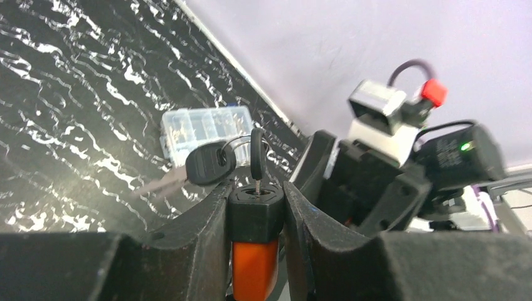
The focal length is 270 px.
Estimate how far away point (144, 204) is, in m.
0.482
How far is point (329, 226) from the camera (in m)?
0.083
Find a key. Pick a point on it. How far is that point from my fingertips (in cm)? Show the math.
Where the fingertips would meet: at (256, 185), depth ≈ 14.9 cm
Key: at (257, 152), depth ≈ 11.7 cm
Ahead = object depth - fingertip depth = 11.7 - 14.9 = -3.2 cm
Right of the fingertips ≈ 0.1 cm
Down from the fingertips ≈ -1.8 cm
Total distance = √(ahead² + right² + down²) = √((-3.2)² + 0.1² + (-1.8)²) = 3.7 cm
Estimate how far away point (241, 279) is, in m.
0.124
